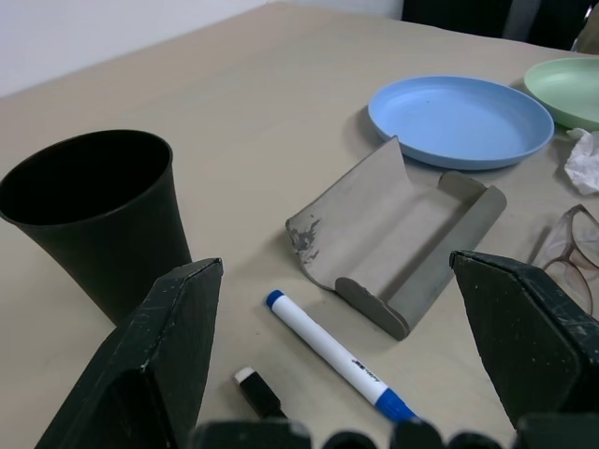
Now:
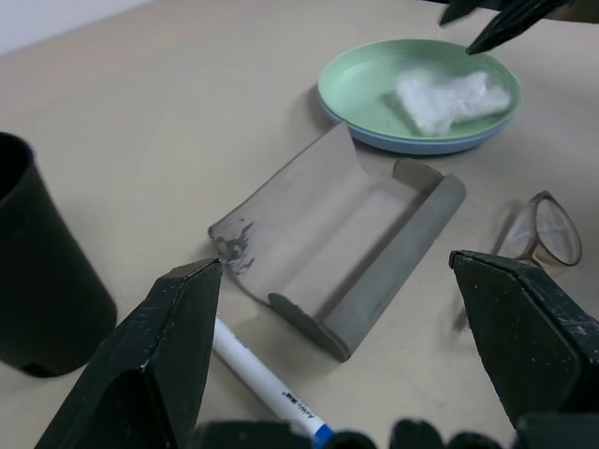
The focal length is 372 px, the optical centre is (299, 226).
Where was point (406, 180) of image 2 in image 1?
[450, 191]
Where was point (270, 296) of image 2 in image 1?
[337, 280]
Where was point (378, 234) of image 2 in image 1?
[427, 236]
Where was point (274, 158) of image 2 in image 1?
[329, 169]
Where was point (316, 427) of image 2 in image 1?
[382, 389]
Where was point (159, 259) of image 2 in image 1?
[233, 249]
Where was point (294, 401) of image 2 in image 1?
[362, 367]
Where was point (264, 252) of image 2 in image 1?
[327, 246]
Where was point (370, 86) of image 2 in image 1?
[414, 109]
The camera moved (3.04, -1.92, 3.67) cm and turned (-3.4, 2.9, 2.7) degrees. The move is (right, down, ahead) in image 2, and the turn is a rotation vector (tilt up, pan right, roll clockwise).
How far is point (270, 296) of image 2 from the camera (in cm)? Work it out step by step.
Match in image 1: (337, 280)
Lens distortion: small
With the camera's turn undone = (337, 280) rotated by (3.4, -2.9, -2.7) degrees = (320, 256)
Shift in x = 320 - 270 = 50 px
Pixels from centre = 320 - 299 = 21 px
Depth = (focal length × move right - pixels from centre × move ahead) / shift = (372 × 3.04 - 21 × 3.67) / 50 = (1130.88 - 77.07) / 50 = 1053.81 / 50 = 21.1 cm
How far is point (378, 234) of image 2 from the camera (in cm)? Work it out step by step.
Match in image 1: (427, 236)
Lens distortion: small
With the camera's turn undone = (427, 236) rotated by (3.4, -2.9, -2.7) degrees = (406, 208)
Shift in x = 406 - 378 = 28 px
Pixels from centre = 406 - 299 = 107 px
Depth = (focal length × move right - pixels from centre × move ahead) / shift = (372 × 3.04 - 107 × 3.67) / 28 = (1130.88 - 392.69) / 28 = 738.19 / 28 = 26.4 cm
